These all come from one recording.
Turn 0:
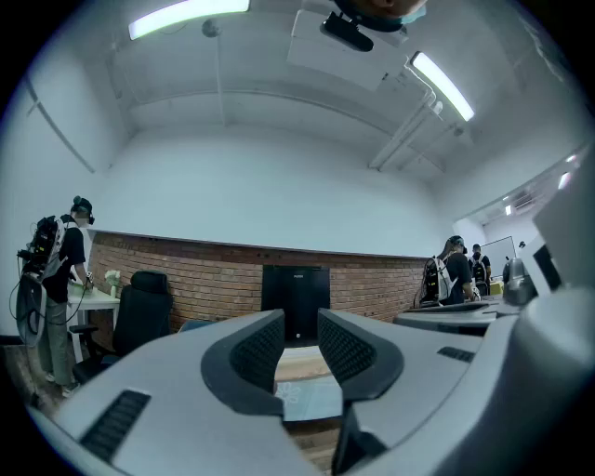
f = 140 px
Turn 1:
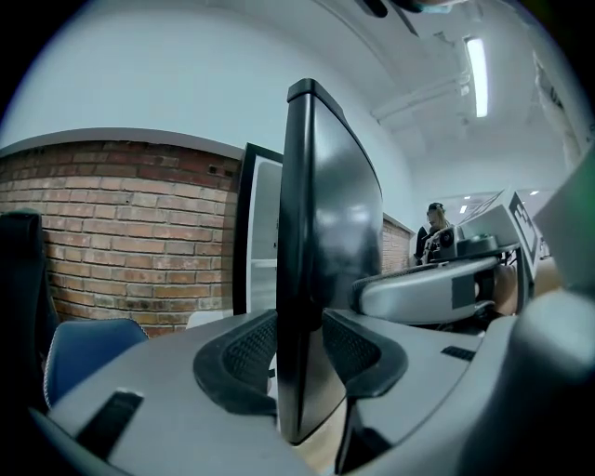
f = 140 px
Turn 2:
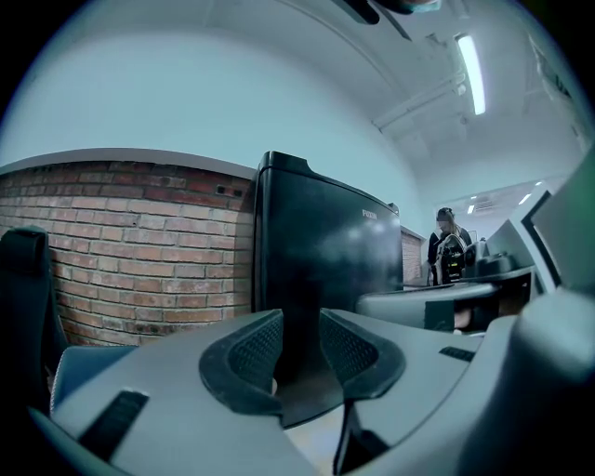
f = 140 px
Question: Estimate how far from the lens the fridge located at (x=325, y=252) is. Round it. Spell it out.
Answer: Twenty centimetres.

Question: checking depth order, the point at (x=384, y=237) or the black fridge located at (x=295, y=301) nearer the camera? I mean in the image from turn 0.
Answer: The black fridge located at (x=295, y=301).

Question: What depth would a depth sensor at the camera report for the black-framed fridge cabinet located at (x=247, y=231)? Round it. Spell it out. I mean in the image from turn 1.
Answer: Twenty-two centimetres.

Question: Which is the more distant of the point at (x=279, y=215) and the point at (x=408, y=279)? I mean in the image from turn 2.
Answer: The point at (x=408, y=279).

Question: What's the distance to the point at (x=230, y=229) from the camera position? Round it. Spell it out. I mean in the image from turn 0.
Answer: One hundred fifteen centimetres.

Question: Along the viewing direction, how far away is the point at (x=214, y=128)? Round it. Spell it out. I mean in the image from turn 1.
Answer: Forty-two centimetres.

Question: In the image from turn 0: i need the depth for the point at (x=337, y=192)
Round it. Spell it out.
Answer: One hundred fifty-six centimetres.

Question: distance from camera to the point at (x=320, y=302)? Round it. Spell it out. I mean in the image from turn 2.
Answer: Nineteen centimetres.

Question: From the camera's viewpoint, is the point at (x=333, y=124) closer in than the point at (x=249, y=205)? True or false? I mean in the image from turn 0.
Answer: False.

